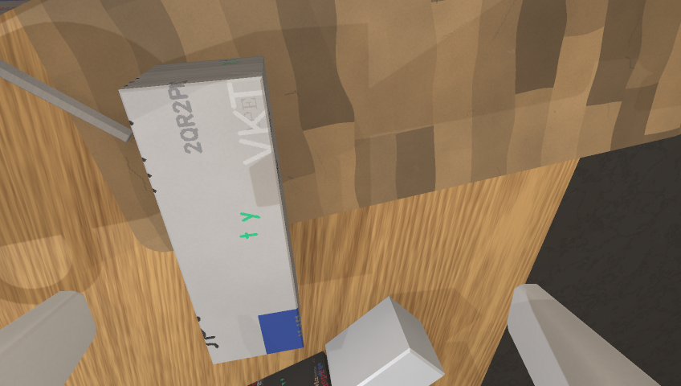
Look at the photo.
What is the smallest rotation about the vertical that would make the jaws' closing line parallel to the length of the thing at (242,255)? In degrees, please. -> 87 deg
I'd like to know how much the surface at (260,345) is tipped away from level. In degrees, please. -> 0 deg
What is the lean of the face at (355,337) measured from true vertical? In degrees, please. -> 0 deg
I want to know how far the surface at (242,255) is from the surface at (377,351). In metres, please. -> 0.115 m
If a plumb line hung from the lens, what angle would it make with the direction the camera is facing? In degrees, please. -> 30 deg
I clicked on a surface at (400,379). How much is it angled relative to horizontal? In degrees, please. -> 0 deg
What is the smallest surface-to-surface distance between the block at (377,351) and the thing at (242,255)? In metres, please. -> 0.053 m
